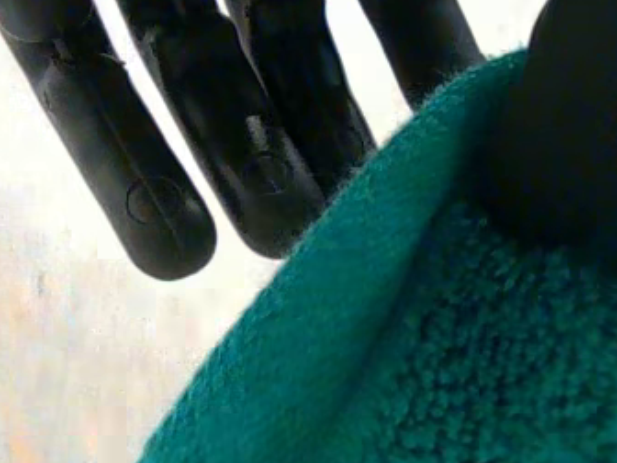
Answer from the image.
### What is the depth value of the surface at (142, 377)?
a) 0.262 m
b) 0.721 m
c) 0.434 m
b) 0.721 m

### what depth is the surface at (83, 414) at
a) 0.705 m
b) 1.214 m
a) 0.705 m

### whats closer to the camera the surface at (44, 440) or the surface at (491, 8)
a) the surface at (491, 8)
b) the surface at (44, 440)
b) the surface at (44, 440)

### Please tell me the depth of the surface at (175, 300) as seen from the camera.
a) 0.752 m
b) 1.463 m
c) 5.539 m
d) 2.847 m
a) 0.752 m

